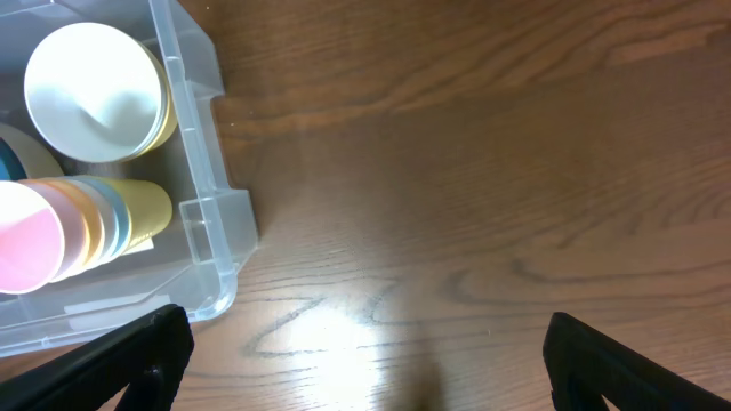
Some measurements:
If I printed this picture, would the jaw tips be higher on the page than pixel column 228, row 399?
Yes.

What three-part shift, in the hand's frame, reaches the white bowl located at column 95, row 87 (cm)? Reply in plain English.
Move 25 cm left, 3 cm up and 28 cm forward.

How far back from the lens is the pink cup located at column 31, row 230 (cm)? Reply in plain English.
Maybe 24 cm.

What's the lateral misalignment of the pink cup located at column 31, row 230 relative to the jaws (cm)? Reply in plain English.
Roughly 22 cm left.

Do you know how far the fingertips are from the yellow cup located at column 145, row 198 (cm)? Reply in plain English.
About 33 cm straight-line.

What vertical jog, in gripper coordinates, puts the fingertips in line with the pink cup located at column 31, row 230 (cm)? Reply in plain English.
The up/down offset of the pink cup located at column 31, row 230 from the tool axis, in the tool frame, is 4 cm down.

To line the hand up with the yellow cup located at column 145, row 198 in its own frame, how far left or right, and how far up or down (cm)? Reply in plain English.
In the end effector's frame, pointing the fingers straight at the yellow cup located at column 145, row 198 calls for a shift of 21 cm left and 7 cm down.

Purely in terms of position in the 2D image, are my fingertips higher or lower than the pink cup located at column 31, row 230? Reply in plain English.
In the 2D image, the fingertips appear lower than the pink cup located at column 31, row 230.

